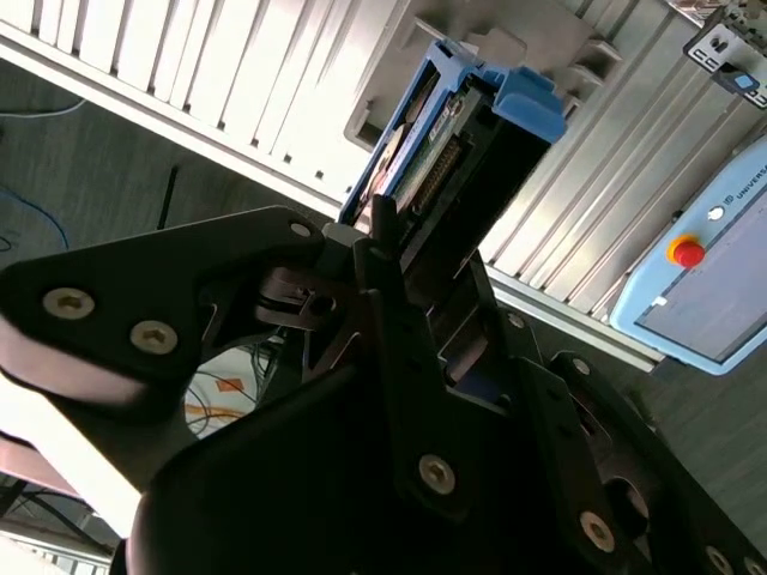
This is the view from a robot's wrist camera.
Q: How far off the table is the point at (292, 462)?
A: ~49.0 cm.
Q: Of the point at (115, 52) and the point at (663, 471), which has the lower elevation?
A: The point at (115, 52).
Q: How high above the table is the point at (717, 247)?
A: ~3.7 cm.
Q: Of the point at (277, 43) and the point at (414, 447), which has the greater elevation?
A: The point at (414, 447).
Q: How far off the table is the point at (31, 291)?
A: ~47.8 cm.
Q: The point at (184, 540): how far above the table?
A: ~50.4 cm.
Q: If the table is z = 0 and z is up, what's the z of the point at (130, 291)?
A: ~47.1 cm.
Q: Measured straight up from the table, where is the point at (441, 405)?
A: ~47.5 cm.
